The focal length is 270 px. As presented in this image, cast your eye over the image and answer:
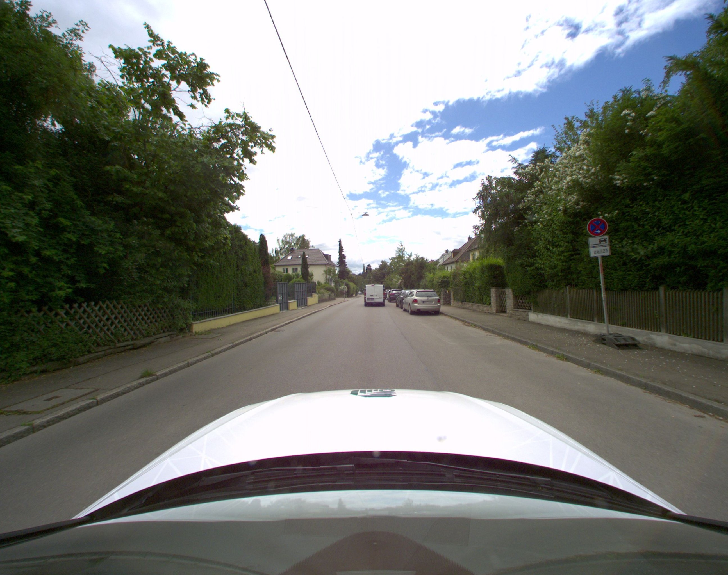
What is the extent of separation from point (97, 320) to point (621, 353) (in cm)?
1089

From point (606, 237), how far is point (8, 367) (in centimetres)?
1172

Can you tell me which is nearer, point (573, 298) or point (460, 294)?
point (573, 298)

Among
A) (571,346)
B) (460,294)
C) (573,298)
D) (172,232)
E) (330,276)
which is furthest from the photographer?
(330,276)

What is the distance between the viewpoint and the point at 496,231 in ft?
38.9

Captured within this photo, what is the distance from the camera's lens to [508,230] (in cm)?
1091

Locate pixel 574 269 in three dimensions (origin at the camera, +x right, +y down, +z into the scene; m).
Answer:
(5.85, -0.47, 7.77)

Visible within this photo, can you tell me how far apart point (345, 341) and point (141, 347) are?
203 inches

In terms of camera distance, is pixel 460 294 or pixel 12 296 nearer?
pixel 12 296

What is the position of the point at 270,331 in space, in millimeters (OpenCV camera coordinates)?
(-3872, 1747, 10680)

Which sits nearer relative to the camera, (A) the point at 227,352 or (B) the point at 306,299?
(A) the point at 227,352

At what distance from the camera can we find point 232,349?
24.6ft

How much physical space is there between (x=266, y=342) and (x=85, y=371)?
12.6 ft

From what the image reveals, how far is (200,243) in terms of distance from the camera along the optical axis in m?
7.81

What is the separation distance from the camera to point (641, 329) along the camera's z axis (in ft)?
19.7

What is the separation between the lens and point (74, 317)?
5444 millimetres

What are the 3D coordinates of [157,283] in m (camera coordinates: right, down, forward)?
(-5.56, -0.06, 7.15)

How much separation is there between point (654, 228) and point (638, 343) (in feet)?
8.04

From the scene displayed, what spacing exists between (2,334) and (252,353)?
3.94 m

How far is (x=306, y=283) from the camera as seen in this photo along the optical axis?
81.2ft

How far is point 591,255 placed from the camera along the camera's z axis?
20.8 feet

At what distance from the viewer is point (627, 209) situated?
5855mm

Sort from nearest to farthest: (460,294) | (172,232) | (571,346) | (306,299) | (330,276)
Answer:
(571,346)
(172,232)
(460,294)
(306,299)
(330,276)
